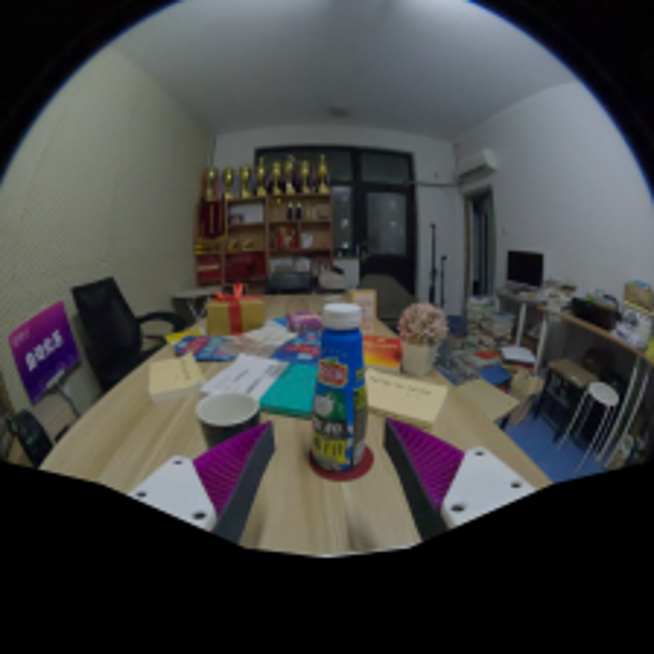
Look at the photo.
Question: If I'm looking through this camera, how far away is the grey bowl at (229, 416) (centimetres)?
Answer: Estimated at 30.5 cm.

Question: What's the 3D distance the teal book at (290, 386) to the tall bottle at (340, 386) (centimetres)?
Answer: 25.8 cm

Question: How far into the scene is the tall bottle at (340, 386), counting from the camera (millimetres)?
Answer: Somewhere near 268 mm.

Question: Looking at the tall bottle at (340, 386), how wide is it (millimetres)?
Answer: Close to 51 mm.

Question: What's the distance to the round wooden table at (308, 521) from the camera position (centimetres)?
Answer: Depth: 22.0 cm.

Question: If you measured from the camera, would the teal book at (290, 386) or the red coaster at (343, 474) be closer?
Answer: That would be the red coaster.

